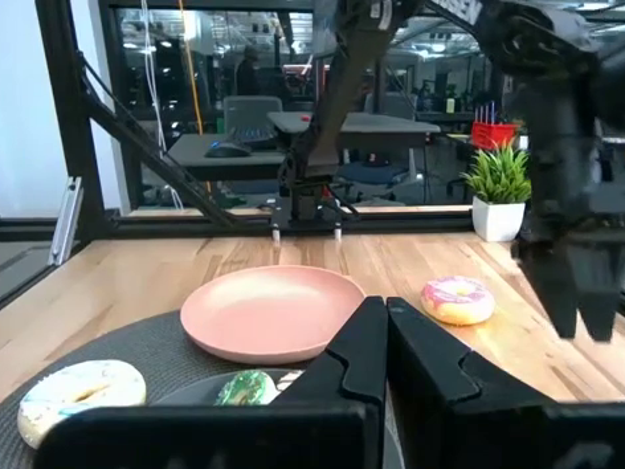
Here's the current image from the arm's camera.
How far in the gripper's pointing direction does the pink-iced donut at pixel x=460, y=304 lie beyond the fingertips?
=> 32.7 cm
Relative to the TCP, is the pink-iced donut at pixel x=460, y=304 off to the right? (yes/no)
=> yes
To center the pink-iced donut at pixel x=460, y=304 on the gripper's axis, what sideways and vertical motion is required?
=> right: 11.7 cm, down: 17.8 cm
